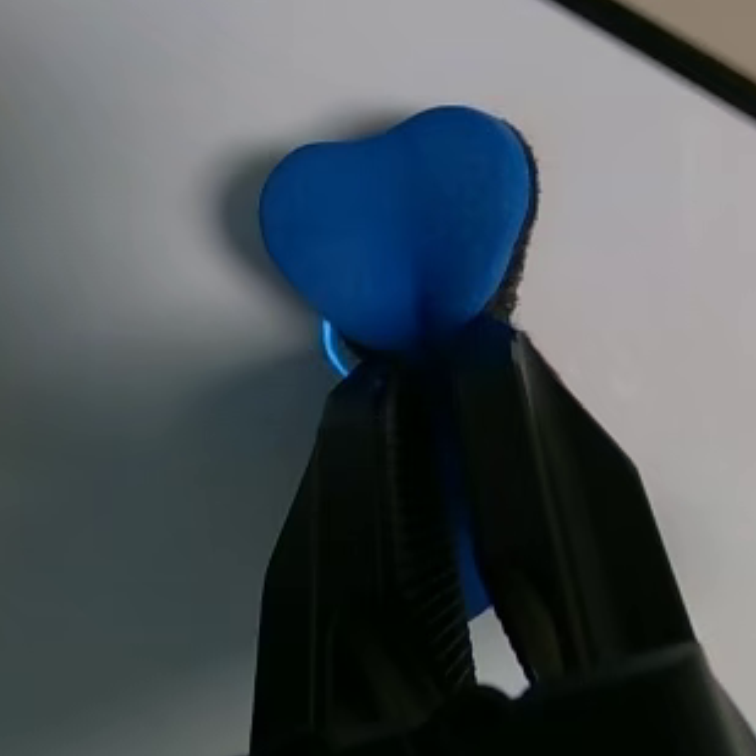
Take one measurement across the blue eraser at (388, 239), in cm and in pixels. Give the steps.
Physical size ≈ 3.8 cm
Edges: (282, 276), (537, 188)
Size in pixels = √((537 - 282)² + (276 - 188)²) = 270 px
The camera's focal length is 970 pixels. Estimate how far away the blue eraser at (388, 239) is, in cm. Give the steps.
Depth = focal length × physical size / size in pixels = 970 × 3.8 / 270 = 13.7 cm
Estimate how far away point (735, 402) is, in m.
0.176
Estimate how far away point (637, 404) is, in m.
0.177
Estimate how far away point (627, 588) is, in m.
0.082
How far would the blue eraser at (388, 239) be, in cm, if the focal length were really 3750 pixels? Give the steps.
Depth = focal length × physical size / size in pixels = 3750 × 3.8 / 270 = 52.8 cm
